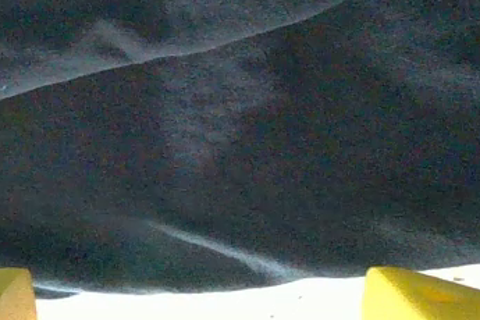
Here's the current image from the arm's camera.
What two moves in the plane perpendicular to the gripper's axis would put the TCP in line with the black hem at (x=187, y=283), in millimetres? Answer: Move 2 millimetres left and 83 millimetres down.
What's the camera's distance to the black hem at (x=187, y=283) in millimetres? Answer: Depth: 205 millimetres.
